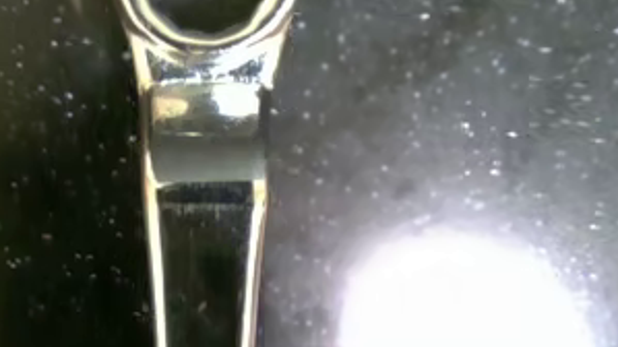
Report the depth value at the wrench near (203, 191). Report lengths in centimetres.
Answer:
8.5
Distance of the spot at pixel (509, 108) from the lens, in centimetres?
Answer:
10.1
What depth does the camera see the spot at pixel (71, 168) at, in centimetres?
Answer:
8.9
